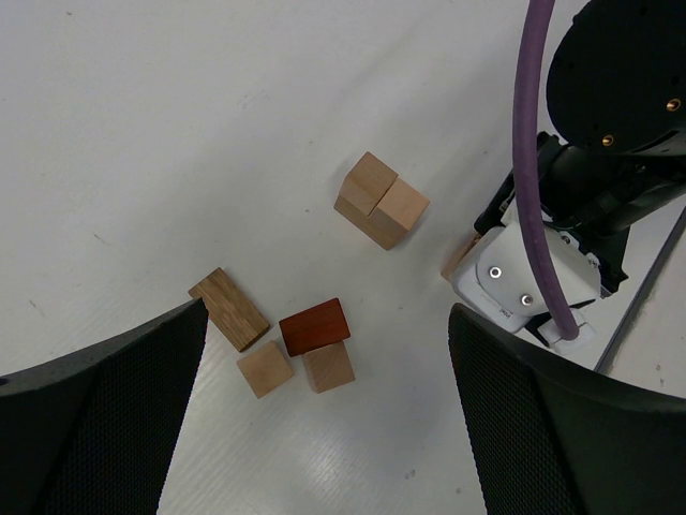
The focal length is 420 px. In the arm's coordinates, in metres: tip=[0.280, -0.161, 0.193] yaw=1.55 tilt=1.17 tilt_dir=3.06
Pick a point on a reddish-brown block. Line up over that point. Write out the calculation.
Reddish-brown block: pixel (319, 326)
Where the gripper would land: (297, 347)
Offset right in the image ~ 0.015 m
Offset up in the image ~ 0.014 m
Image right, in the arm's axes = (cos(yaw), sin(yaw)) = (cos(1.55), sin(1.55)) = (0.021, 1.000)
Image up, in the arm's axes = (-sin(yaw), cos(yaw)) = (-1.000, 0.021)
Move = offset right * image right + offset up * image up = 0.015 * (0.021, 1.000) + 0.014 * (-1.000, 0.021) = (-0.014, 0.015) m
Target = tip + move = (0.280, -0.161) + (-0.014, 0.015) = (0.266, -0.146) m
Length of the move = sqrt((-0.014)**2 + 0.015**2) = 0.021 m
Lined up already (within 0.02 m)? 0.021 >= 0.02, so no
